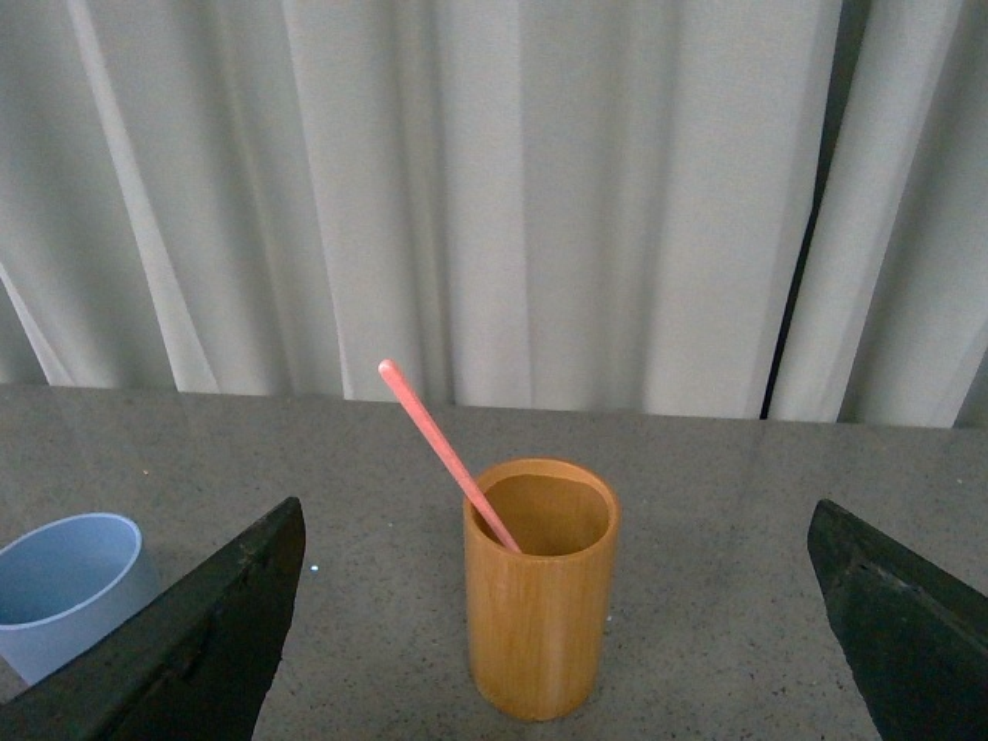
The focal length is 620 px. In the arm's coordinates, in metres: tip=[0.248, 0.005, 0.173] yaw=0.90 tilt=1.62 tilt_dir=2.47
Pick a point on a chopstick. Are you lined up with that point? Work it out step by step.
Chopstick: pixel (450, 454)
Going straight down, the gripper lands: below the picture
Offset right in the picture ≈ -0.034 m
Offset up in the picture ≈ 0.180 m
Picture right, in the arm's axes = (cos(yaw), sin(yaw)) = (cos(0.90), sin(0.90)) = (0.622, 0.783)
Picture up, in the arm's axes = (-sin(yaw), cos(yaw)) = (-0.783, 0.622)
Move = offset right × picture right + offset up × picture up = -0.034 × (0.622, 0.783) + 0.180 × (-0.783, 0.622) = (-0.162, 0.085) m
New position = tip + move = (0.248, 0.005) + (-0.162, 0.085) = (0.086, 0.090) m
Distance to move = √((-0.162)² + 0.085²) = 0.183 m
Lined up (within 0.02 m)? 0.183 ≥ 0.02, so no
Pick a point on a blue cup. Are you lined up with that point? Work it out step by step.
Blue cup: pixel (62, 588)
Going straight down, the gripper lands: below the picture
Offset right in the picture ≈ -0.273 m
Offset up in the picture ≈ 0.187 m
Picture right, in the arm's axes = (cos(yaw), sin(yaw)) = (cos(0.90), sin(0.90)) = (0.622, 0.783)
Picture up, in the arm's axes = (-sin(yaw), cos(yaw)) = (-0.783, 0.622)
Move = offset right × picture right + offset up × picture up = -0.273 × (0.622, 0.783) + 0.187 × (-0.783, 0.622) = (-0.316, -0.097) m
New position = tip + move = (0.248, 0.005) + (-0.316, -0.097) = (-0.068, -0.092) m
Distance to move = √((-0.316)² + (-0.097)²) = 0.331 m
Lined up (within 0.02 m)? 0.331 ≥ 0.02, so no
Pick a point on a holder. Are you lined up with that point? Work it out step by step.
Holder: pixel (541, 633)
Going straight down, the gripper lands: below the picture
Offset right in the picture ≈ 0.009 m
Offset up in the picture ≈ 0.142 m
Picture right, in the arm's axes = (cos(yaw), sin(yaw)) = (cos(0.90), sin(0.90)) = (0.622, 0.783)
Picture up, in the arm's axes = (-sin(yaw), cos(yaw)) = (-0.783, 0.622)
Move = offset right × picture right + offset up × picture up = 0.009 × (0.622, 0.783) + 0.142 × (-0.783, 0.622) = (-0.106, 0.095) m
New position = tip + move = (0.248, 0.005) + (-0.106, 0.095) = (0.142, 0.100) m
Distance to move = √((-0.106)² + 0.095²) = 0.142 m
Lined up (within 0.02 m)? 0.142 ≥ 0.02, so no
